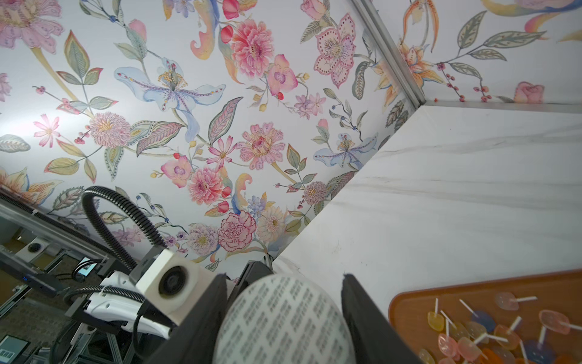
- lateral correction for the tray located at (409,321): Right by 20.9 centimetres
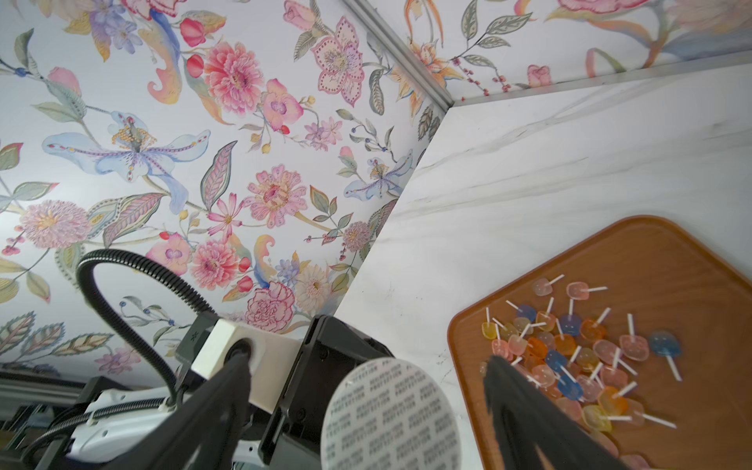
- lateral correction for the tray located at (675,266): Right by 31.7 centimetres
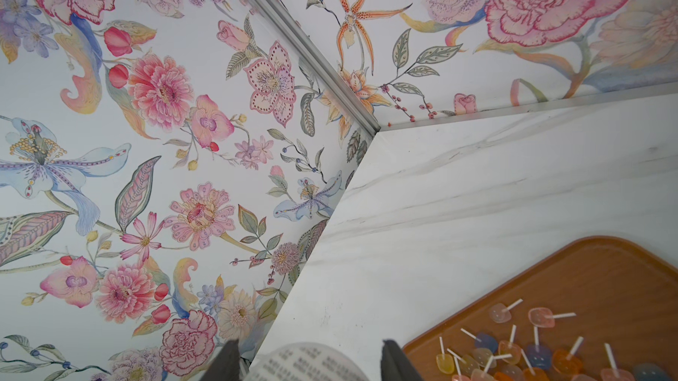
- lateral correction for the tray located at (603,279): Right by 31.4 centimetres
